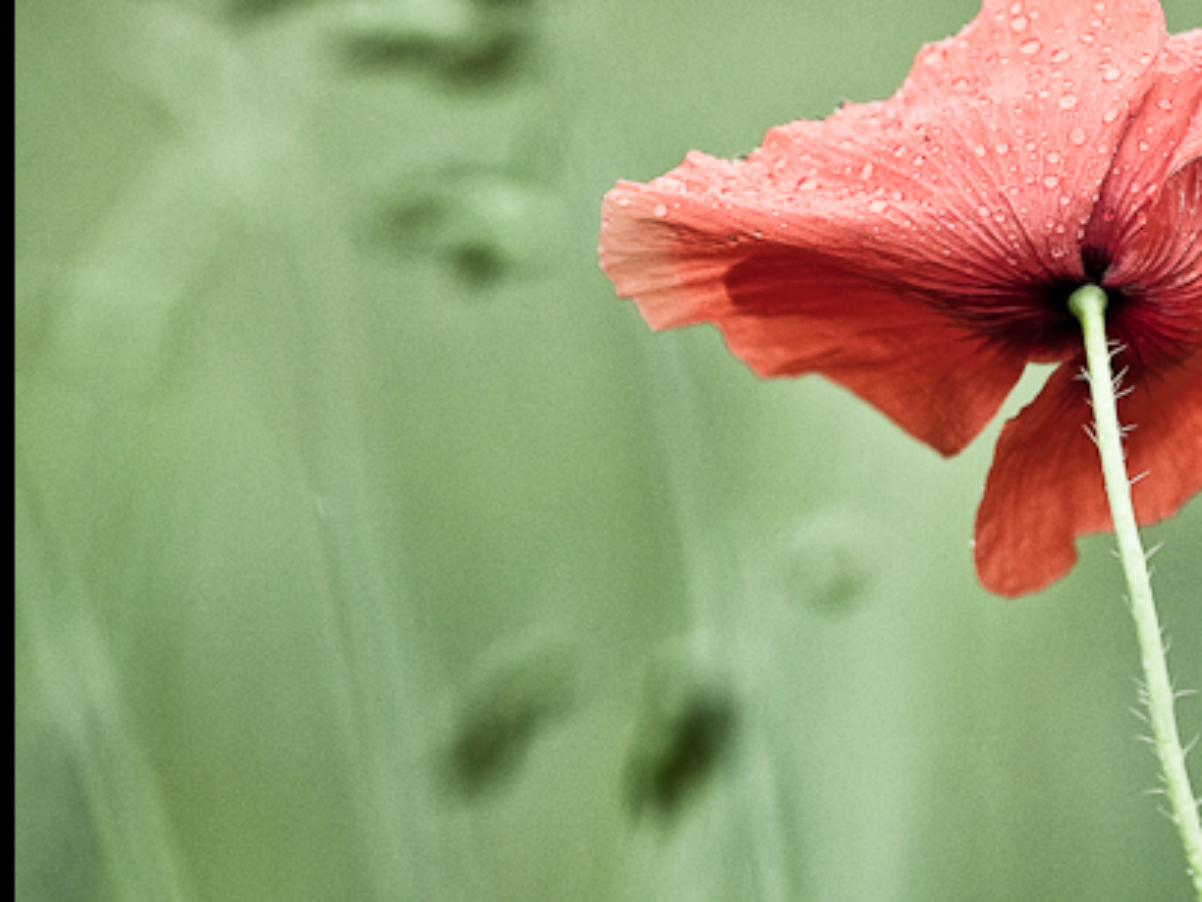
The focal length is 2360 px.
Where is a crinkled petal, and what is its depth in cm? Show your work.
Location: (920, 160)
Endpoints: (620, 290), (1162, 42)
Apparent size = sqrt((1162 - 620)^2 + (290 - 42)^2) = 596 px
True size ≈ 5.4 cm
Distance = focal length * true size / apparent size = 2360 * 5.4 / 596 = 21.4 cm
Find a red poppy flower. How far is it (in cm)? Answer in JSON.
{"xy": [1050, 213], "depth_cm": 21.3}
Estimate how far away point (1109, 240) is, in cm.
21.8
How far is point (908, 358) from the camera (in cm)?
23.8
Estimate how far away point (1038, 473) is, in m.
0.235
